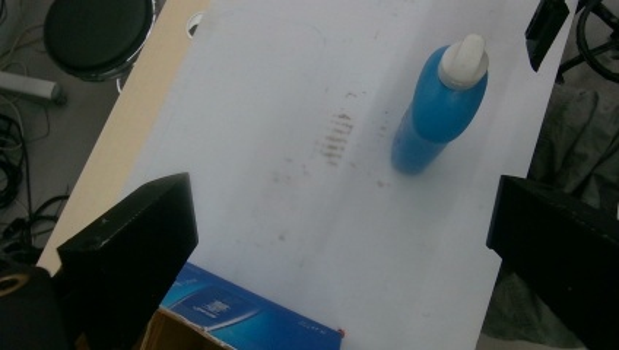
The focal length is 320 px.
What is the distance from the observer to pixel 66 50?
0.869 m

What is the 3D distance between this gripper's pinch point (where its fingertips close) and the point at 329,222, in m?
0.299

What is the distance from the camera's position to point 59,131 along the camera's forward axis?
136.9 centimetres

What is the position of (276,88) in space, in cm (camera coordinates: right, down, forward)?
(-4.8, -12.5, 45.3)

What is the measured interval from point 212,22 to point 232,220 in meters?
0.309

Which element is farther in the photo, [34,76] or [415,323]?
[34,76]

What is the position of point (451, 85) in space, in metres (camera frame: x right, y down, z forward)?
(0.105, -0.067, 0.235)

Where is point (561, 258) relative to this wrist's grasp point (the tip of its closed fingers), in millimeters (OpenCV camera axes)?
(47, 12, -42)

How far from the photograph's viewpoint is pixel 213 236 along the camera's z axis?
424 millimetres

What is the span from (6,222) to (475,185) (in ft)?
5.756

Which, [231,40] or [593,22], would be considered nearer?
[231,40]

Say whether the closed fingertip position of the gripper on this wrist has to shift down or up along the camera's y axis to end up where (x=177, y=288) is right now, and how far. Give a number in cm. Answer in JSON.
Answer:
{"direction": "down", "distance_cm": 10.3}

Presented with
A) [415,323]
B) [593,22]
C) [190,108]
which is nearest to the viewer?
[415,323]

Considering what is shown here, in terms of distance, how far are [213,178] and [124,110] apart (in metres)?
0.201

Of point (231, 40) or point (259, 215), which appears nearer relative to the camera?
point (259, 215)

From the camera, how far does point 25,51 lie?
1480 millimetres

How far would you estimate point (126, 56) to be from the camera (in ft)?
2.759

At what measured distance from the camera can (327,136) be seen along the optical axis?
43.0cm

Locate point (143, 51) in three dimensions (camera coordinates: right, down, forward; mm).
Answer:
(-274, -204, 518)

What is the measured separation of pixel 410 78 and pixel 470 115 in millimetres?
196

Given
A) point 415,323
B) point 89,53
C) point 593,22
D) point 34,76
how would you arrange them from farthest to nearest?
point 34,76
point 593,22
point 89,53
point 415,323

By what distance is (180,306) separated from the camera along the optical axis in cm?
26.9

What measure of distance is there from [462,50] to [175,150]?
15.14 inches

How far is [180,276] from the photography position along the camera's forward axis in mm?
344

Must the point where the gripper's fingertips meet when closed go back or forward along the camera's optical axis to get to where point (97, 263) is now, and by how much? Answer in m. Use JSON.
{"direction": "back", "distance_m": 0.055}

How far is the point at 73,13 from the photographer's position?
891mm

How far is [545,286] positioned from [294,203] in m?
0.351
